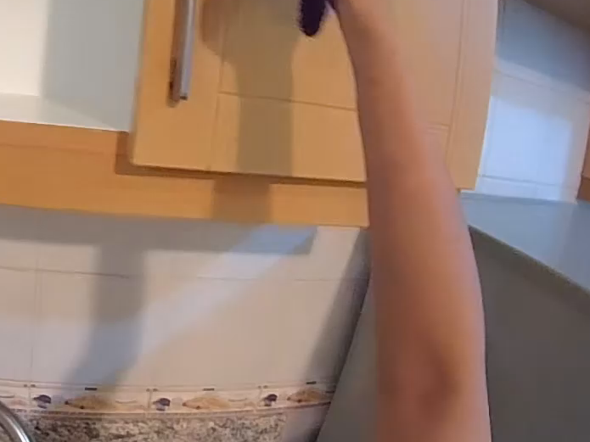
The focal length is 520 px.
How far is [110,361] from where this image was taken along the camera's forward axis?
2.541 ft

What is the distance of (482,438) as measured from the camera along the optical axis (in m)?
0.25

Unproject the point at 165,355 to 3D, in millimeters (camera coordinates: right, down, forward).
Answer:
(-200, 222, 816)

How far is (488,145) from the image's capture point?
39.68 inches

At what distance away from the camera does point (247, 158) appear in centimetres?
41.9

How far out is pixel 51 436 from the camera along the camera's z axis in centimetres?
76.3

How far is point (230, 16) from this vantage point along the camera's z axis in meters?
0.38

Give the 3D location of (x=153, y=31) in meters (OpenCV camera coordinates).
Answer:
(-0.101, -0.141, 0.358)

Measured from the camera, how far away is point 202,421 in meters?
0.88

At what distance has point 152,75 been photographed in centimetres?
36.5

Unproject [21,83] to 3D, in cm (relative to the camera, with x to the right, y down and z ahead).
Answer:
(-34.2, -17.6, 57.6)

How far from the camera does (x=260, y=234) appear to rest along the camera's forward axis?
2.632 feet
